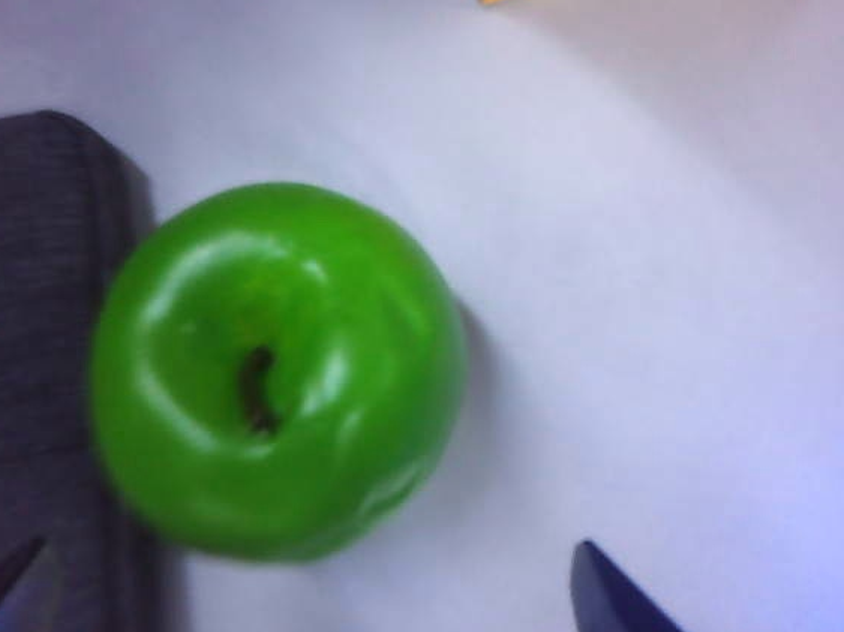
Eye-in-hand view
Lateral shift needed to align the end effector with the apple?
9 millimeters to the left

Teleop check — nudging the hand 90 millimeters forward, would it still be short of the apple?
No

What's the vertical misalignment between the gripper heading and the apple, seen in the wrist cam?
5 millimeters up

